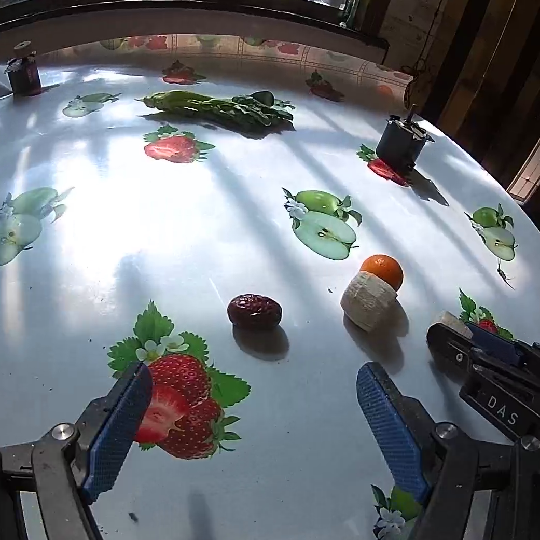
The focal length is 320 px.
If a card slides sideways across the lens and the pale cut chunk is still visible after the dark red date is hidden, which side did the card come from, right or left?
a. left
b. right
a
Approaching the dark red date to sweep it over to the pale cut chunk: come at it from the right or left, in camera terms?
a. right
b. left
b
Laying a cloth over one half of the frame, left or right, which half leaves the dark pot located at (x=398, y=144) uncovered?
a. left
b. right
a
